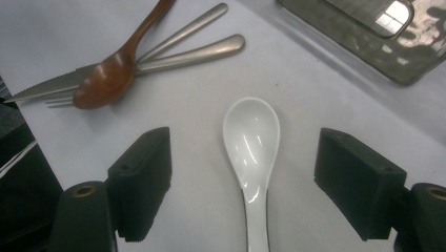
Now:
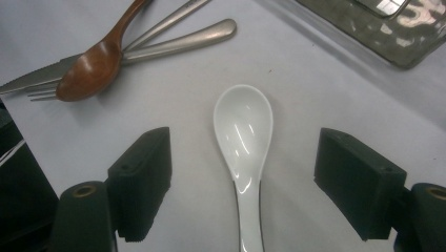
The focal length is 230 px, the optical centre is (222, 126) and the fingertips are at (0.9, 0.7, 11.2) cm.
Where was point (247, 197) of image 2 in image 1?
[255, 206]
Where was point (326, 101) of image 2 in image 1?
[330, 114]
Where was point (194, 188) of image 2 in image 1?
[202, 195]
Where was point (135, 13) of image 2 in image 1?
[148, 26]
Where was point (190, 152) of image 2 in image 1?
[200, 161]
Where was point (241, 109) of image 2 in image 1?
[249, 121]
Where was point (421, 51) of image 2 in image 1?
[420, 70]
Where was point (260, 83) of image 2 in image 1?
[267, 96]
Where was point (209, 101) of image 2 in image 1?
[219, 112]
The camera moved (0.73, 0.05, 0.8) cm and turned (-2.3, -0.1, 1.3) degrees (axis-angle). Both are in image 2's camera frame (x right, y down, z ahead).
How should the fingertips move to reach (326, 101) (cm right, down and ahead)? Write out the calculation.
Match in image 1: (330, 114)
Lens distortion: small
Without the rotation = (330, 114) rotated by (2.3, 0.1, -1.3) degrees = (330, 102)
Parallax in x = 330 - 326 = 4 px, too small to triangulate
Depth by eye ≈ 17.8 cm
Right of the camera = (x - centre x) × depth / focal length = (326 - 222) × 17.8 / 230 = 8.0 cm
Down from the camera = (y - centre y) × depth / focal length = (101 - 126) × 17.8 / 230 = -1.9 cm
Offset = (right, down, depth) - fingertips = (8.0, -1.9, 17.8) - (0.9, 0.7, 11.2) = (7.1, -2.6, 6.6) cm
Would the fingertips close on that exact spot? no
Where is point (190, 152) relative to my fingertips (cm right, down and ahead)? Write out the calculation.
Match in image 1: (200, 161)
Lens distortion: small
Without the rotation = (200, 161) rotated by (2.3, 0.1, -1.3) degrees = (201, 152)
Parallax in x = 201 - 190 = 11 px
Pixels from centre = 201 - 222 = -21 px
Depth = (focal length × move right - pixels from centre × move ahead) / parallax = (230 × 0.73 - (-21) × 0.8) / 11 = (167.9 - (-16.8)) / 11 = 184.7 / 11 = 16.8 cm
Right of the camera = (x - centre x) × depth / focal length = (190 - 222) × 16.8 / 230 = -2.3 cm
Down from the camera = (y - centre y) × depth / focal length = (152 - 126) × 16.8 / 230 = 1.9 cm
Offset = (right, down, depth) - fingertips = (-2.3, 1.9, 16.8) - (0.9, 0.7, 11.2) = (-3.2, 1.2, 5.6) cm
Would the fingertips close on that exact spot? no
